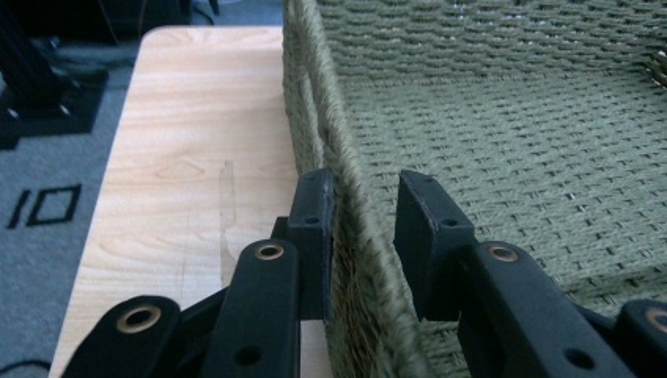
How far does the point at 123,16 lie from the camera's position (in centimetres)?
120.7

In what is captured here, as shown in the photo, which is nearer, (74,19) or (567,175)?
(567,175)

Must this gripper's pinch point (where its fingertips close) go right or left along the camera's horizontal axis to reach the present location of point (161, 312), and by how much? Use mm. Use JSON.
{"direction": "left", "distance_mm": 39}

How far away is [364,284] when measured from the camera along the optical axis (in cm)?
8.6

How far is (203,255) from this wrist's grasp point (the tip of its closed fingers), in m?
0.125

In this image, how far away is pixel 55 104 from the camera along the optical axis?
1082 millimetres

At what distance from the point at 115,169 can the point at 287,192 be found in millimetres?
119

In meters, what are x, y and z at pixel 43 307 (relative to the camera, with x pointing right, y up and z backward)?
(-0.636, -0.259, -0.742)

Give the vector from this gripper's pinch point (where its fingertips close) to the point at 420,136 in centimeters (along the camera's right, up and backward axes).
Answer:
(5.7, 4.8, -14.9)

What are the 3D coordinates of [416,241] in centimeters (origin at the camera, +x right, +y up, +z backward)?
(2.1, -1.3, -8.8)

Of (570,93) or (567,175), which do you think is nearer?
(567,175)

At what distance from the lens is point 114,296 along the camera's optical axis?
0.593 ft

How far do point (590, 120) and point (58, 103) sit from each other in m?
1.377

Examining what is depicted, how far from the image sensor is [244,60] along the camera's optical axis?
321mm

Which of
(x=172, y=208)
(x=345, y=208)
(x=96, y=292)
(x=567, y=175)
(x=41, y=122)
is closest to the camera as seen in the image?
(x=345, y=208)

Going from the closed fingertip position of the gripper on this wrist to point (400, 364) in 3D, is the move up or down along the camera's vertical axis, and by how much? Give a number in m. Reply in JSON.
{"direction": "down", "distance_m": 0.027}

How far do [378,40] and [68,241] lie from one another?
928 mm

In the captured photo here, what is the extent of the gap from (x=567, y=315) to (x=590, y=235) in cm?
20.7

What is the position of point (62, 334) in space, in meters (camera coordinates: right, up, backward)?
(-0.135, -0.072, -0.168)

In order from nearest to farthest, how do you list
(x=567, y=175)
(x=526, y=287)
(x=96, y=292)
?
(x=526, y=287)
(x=96, y=292)
(x=567, y=175)

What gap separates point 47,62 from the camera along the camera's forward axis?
1.161m

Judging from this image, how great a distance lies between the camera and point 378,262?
80mm

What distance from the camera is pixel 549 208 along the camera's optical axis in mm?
228

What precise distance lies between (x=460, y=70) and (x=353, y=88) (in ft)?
0.334

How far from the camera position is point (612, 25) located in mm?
308

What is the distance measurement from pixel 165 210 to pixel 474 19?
10.87 inches
